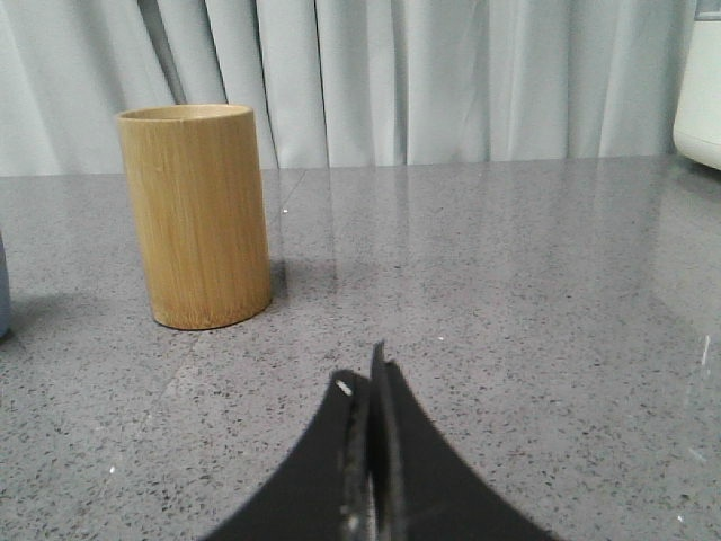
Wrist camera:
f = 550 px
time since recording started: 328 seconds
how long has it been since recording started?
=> it's been 328 seconds since recording started.
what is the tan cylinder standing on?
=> it's standing on a speckled grey surface.
What's the depth of the point at (706, 123) in this frame?
=> From the lens, the point at (706, 123) is about 58.1 centimeters away.
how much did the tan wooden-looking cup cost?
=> can't tell from the photo
Which object, the point at (52, 489) or the point at (631, 348), has more distance to the camera?
=> Between the point at (52, 489) and the point at (631, 348), the one lying at greater depth is the point at (631, 348).
Camera-to-tan bamboo holder @ (195, 214) range?
=> Along the camera's viewing axis, the tan bamboo holder @ (195, 214) is 32.3 centimeters out.
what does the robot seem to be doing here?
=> it's not clear, the dark gripper just seems to be reaching into the scene without visibly holding anything.
